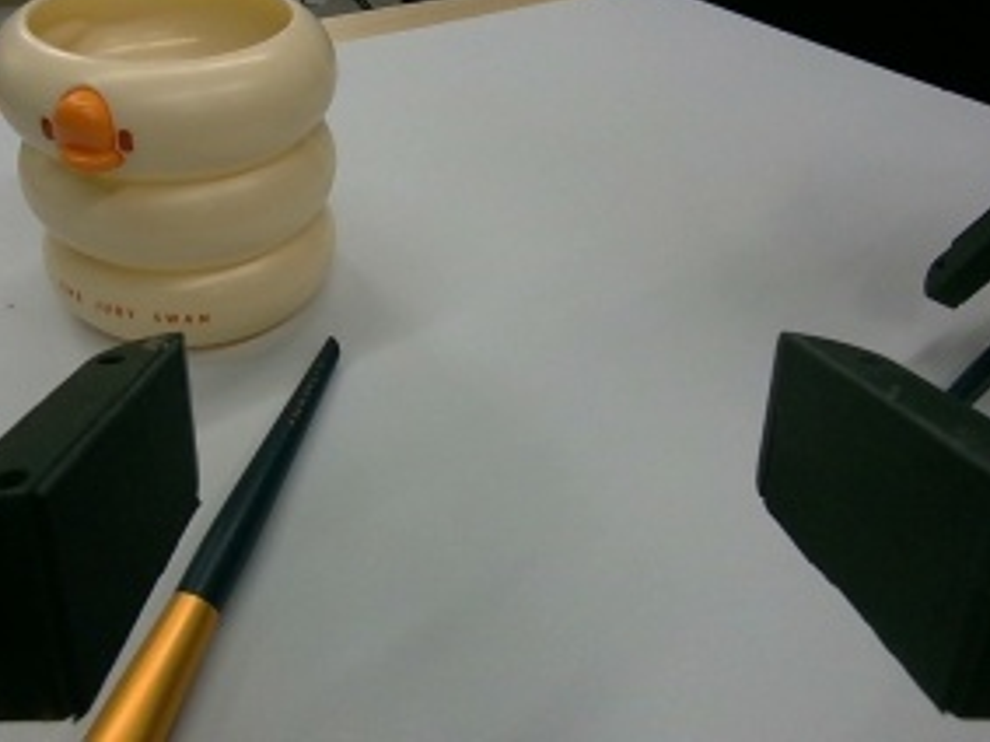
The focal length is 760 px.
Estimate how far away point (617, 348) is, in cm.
26.6
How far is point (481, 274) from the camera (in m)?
0.30
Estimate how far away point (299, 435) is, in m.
0.23
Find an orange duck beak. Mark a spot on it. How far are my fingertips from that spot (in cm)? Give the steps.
Where the fingertips would meet: pixel (487, 365), depth ≈ 11.2 cm
Orange duck beak: pixel (89, 131), depth ≈ 19.2 cm
Forward = object depth − fingertip depth = 19.2 − 11.2 = 8.0 cm
Right of the fingertips ≈ -9.4 cm
Down from the fingertips ≈ -5.5 cm
Distance = √(forward² + right² + down²) = √(8.0² + (-9.4)² + (-5.5)²) = 13.5 cm
